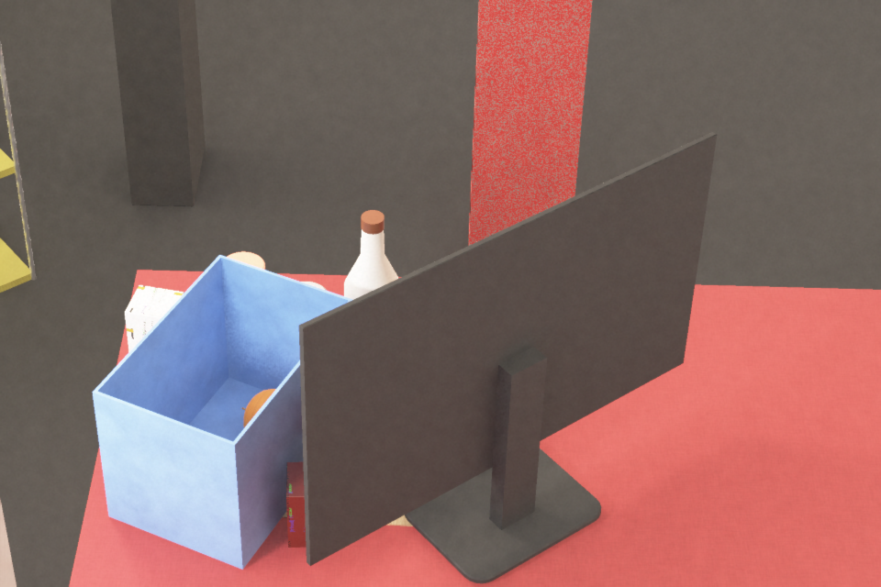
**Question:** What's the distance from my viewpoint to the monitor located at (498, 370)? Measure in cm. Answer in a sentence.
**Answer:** It's about 224 cm away.

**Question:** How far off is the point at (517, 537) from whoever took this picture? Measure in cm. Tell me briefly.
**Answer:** 239 cm from the camera.

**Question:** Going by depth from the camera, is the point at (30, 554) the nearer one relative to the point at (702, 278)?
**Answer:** Yes.

